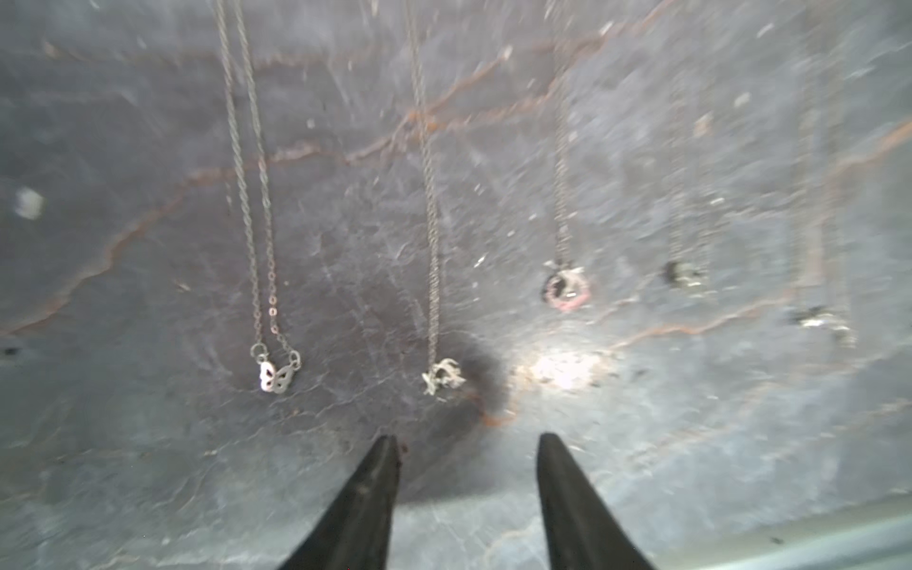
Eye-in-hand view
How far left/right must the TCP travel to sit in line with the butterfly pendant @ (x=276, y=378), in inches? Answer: Left: 2.4 in
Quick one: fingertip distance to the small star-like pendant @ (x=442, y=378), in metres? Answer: Approximately 0.026 m
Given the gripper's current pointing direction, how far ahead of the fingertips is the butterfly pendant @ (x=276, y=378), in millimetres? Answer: Approximately 17 mm
